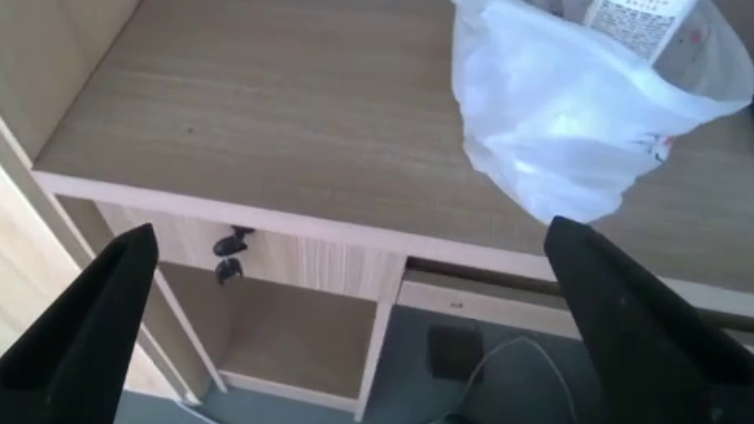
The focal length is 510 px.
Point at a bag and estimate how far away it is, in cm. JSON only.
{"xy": [565, 98], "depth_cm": 32.8}
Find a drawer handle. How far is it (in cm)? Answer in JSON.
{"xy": [229, 263], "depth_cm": 46.5}
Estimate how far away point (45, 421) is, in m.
0.077
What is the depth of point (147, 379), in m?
0.880
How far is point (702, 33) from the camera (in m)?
0.449
